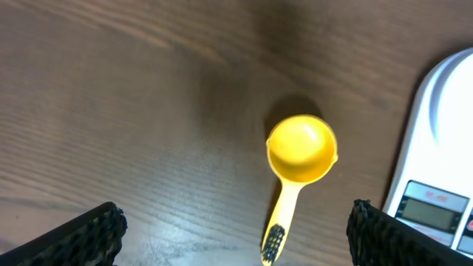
How far are you from the scale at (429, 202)? Measure from the fingertips. In centimetres, please.
=> Approx. 24.3 centimeters
does the gripper's pointing line pass within 3.6 centimeters of the yellow scoop
(Y/N)
=> N
Tell me whether the jaws would still fall short of the yellow scoop once pushed 7.2 centimeters along their axis. (Y/N)
=> Y
